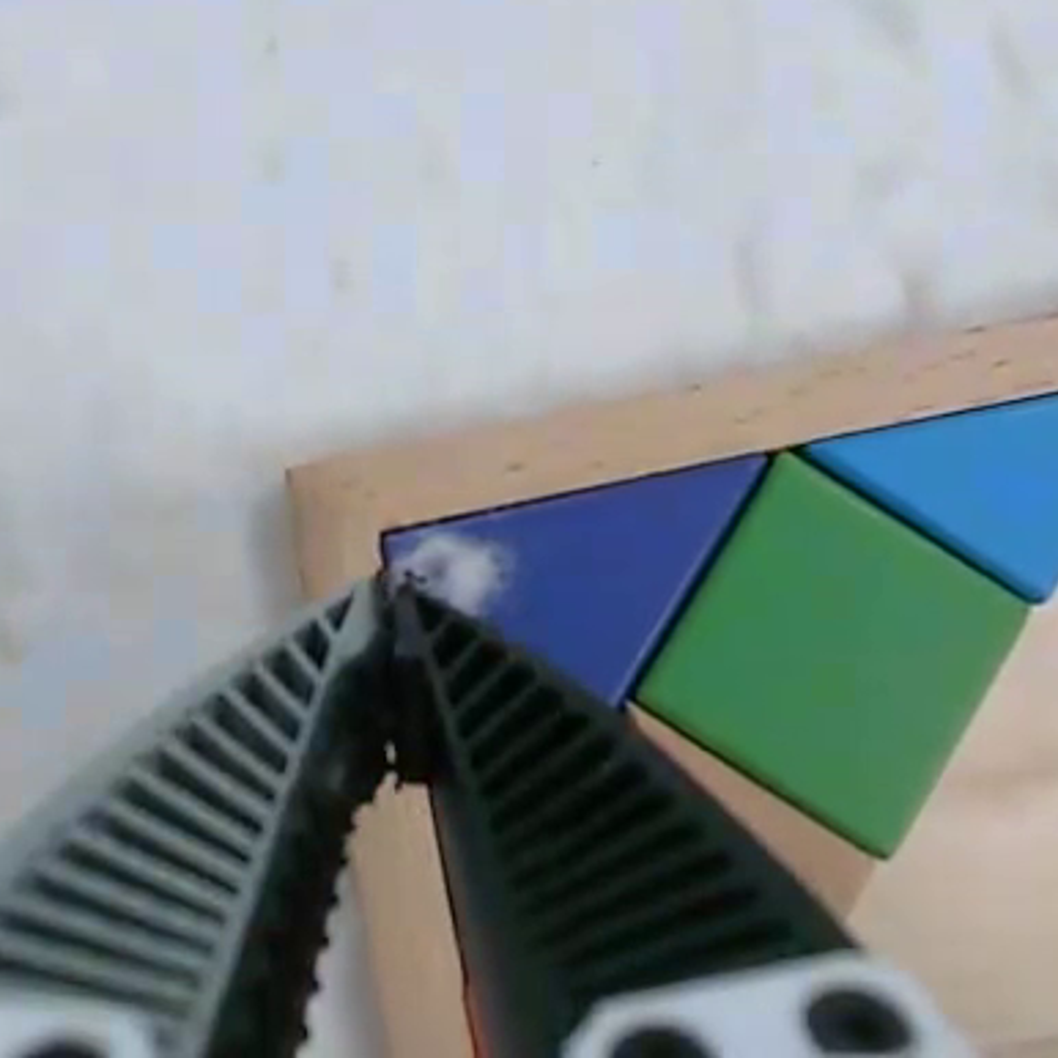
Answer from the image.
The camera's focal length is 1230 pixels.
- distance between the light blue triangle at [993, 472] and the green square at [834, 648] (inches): 1.2
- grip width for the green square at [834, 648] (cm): 3.5
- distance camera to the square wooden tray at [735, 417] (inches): 6.1
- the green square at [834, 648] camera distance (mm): 148
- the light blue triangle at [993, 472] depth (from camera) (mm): 154
